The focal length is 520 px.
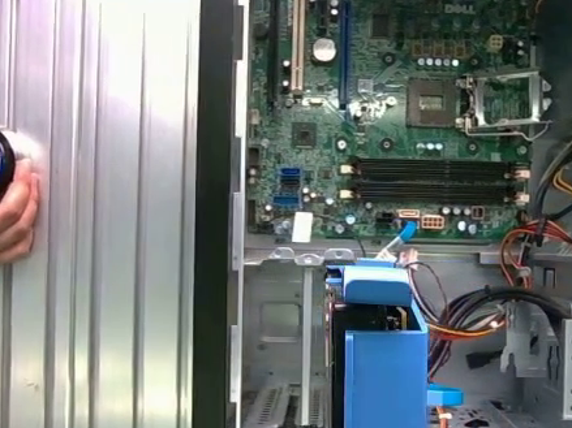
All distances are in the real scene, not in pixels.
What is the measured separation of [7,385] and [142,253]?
0.172 metres

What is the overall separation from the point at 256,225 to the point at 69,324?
0.633 feet

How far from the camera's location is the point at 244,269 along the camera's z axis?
463mm

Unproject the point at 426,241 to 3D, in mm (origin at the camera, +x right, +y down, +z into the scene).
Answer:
(123, 24, 442)

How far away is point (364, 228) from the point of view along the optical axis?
0.441m

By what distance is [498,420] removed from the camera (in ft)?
1.295

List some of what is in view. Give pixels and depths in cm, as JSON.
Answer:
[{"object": "disk", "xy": [385, 374], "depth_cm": 12.0}]

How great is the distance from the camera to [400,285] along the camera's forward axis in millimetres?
128

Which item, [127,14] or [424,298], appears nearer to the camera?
[424,298]

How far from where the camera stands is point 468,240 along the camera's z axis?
0.439 metres

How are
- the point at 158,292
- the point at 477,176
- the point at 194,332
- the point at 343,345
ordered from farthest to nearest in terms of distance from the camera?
the point at 158,292, the point at 477,176, the point at 194,332, the point at 343,345

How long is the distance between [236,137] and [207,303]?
0.096 meters

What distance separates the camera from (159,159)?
480 millimetres

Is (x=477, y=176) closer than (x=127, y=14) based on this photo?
Yes

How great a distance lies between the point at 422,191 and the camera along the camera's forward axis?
43.4 cm

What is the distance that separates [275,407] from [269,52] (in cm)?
29.2

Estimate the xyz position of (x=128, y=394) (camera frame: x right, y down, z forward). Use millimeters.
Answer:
(-142, 163, 468)

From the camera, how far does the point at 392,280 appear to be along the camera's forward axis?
0.129m
